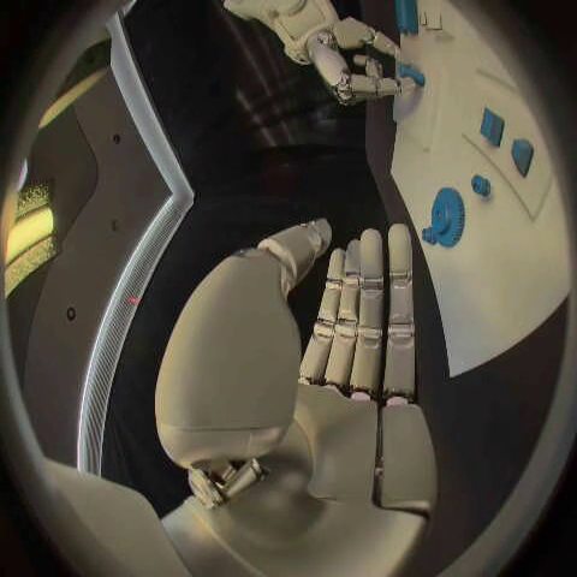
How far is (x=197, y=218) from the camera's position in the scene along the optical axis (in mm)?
1150

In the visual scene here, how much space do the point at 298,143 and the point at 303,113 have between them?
0.179m

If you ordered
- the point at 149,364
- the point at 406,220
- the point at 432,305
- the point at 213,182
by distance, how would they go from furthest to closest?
the point at 213,182 → the point at 149,364 → the point at 406,220 → the point at 432,305

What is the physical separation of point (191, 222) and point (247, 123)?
75.9 centimetres

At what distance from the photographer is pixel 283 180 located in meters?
1.021

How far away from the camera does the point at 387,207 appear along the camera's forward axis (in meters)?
0.403

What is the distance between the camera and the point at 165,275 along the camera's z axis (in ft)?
3.152

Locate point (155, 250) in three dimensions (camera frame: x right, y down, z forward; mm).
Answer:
(-1071, -244, 1012)

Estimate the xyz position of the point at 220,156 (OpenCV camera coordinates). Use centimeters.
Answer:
(-60.0, -90.8, 114.2)

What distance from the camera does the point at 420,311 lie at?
0.794 ft

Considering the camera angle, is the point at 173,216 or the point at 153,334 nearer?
the point at 153,334

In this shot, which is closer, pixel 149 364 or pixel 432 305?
pixel 432 305

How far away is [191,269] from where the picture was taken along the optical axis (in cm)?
90.4

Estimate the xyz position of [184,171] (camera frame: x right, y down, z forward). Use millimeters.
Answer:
(-1033, -919, 1223)

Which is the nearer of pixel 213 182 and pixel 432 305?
pixel 432 305

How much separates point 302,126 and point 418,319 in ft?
3.639

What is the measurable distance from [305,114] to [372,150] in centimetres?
60.1

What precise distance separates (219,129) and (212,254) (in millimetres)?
843

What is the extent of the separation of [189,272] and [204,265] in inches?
5.00

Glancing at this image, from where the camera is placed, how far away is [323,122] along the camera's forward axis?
0.808 m

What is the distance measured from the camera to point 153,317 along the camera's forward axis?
83.0 cm

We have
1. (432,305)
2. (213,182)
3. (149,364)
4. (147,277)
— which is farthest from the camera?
(213,182)

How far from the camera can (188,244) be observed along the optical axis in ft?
3.385
